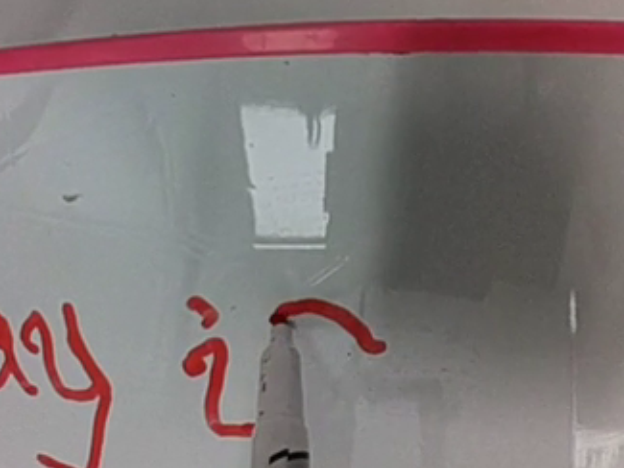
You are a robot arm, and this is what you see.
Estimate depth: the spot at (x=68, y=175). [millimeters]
142 mm
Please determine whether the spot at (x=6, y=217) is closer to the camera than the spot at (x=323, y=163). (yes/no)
no
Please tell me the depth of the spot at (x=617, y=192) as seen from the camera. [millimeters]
119 mm
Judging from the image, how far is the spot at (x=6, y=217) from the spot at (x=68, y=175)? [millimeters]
24 mm
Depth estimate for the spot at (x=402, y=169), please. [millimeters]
126 mm
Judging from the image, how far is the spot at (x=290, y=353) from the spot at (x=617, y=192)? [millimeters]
73 mm
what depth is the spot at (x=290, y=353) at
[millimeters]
135 mm
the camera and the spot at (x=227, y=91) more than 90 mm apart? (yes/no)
yes
